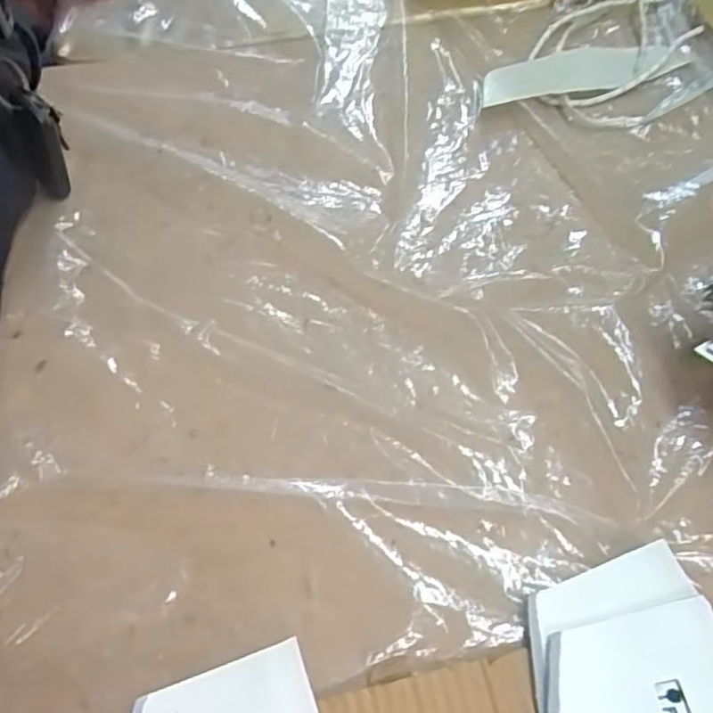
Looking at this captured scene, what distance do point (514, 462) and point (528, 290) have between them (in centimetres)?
10.9

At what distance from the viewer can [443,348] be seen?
375 millimetres

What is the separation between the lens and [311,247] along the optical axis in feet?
1.347

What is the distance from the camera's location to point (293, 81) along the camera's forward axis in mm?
501

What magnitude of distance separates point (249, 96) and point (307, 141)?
0.255 feet

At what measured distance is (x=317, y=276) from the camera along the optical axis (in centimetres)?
40.4

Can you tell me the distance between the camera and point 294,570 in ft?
1.018

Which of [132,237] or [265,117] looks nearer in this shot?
[132,237]

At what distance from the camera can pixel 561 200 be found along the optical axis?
43.3cm

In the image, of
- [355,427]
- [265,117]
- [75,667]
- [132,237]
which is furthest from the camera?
[265,117]

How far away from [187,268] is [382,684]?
0.265 meters

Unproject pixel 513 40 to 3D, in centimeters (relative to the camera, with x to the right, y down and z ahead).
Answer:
(12.6, -25.3, 52.3)

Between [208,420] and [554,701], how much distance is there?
214 mm

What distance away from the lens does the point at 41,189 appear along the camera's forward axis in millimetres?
452

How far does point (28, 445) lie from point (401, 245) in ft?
0.803

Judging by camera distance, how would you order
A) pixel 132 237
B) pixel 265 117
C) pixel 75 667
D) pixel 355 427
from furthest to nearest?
pixel 265 117, pixel 132 237, pixel 355 427, pixel 75 667

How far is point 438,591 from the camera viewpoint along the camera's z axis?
0.295 meters

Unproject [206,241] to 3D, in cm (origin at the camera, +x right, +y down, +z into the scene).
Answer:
(-9.8, -7.5, 42.6)

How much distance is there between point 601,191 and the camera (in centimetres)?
43.2

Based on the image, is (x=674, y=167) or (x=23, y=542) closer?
(x=23, y=542)

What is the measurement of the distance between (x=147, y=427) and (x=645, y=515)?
258 mm

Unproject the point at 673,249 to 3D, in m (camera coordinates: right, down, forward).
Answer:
(0.193, -0.065, 0.398)

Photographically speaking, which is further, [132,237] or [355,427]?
[132,237]
